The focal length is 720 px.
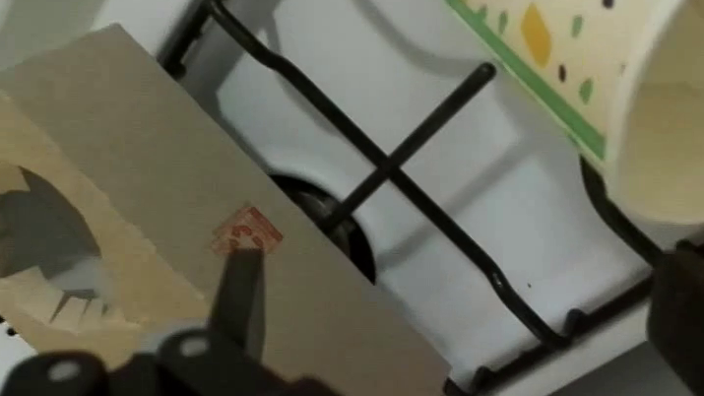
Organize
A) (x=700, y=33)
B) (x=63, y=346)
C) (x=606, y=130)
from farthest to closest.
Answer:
(x=63, y=346) → (x=700, y=33) → (x=606, y=130)

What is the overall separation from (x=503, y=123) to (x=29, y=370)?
10.22 inches

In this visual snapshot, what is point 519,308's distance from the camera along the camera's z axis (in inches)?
12.92

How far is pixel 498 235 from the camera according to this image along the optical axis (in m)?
0.356

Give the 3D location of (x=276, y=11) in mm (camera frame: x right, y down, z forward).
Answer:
(-37, -90, 348)

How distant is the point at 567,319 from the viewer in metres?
0.353

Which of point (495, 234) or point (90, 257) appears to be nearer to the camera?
point (90, 257)

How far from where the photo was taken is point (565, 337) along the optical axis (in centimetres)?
35.0

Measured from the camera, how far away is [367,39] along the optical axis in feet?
1.104

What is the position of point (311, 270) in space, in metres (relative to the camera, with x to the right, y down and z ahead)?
(-0.017, 0.031, 0.306)

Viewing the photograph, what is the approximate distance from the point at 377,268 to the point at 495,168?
3.52 inches

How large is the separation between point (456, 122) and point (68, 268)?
0.627 ft

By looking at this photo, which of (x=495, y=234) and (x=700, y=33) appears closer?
(x=700, y=33)

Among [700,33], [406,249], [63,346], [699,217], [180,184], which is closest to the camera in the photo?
[699,217]

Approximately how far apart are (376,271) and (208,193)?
12.8 centimetres

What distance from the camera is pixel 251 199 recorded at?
1.010ft

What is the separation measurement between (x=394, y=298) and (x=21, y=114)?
0.709 ft

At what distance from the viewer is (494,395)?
38.1 cm

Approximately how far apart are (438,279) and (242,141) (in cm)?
12.8

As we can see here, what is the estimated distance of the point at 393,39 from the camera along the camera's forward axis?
0.331 metres

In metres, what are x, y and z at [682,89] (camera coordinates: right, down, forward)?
(0.099, -0.033, 0.223)

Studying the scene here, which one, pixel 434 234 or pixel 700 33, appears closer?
pixel 700 33

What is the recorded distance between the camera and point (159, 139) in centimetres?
29.4
